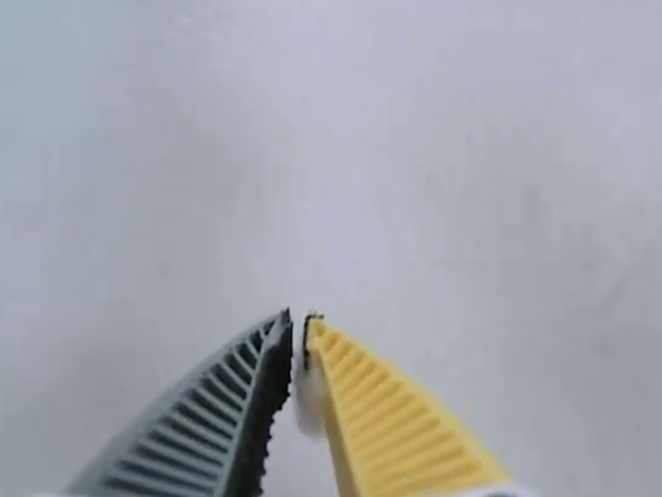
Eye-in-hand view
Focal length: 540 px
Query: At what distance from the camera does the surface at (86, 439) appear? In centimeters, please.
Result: 23.5 centimeters
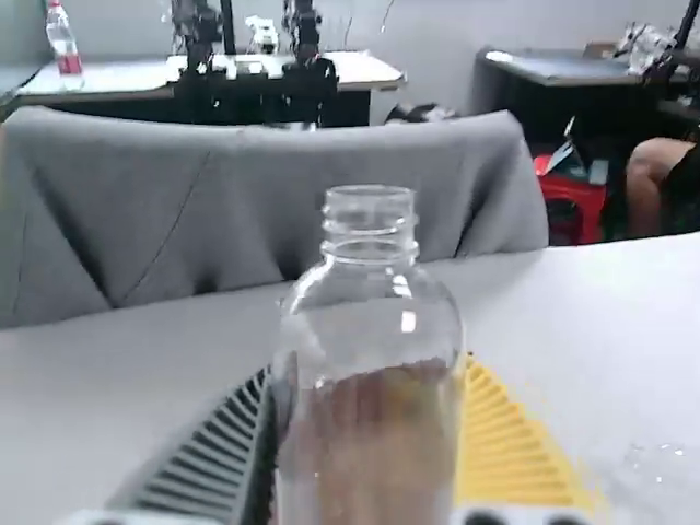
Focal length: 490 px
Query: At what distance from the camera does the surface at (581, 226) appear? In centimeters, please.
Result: 147.6 centimeters
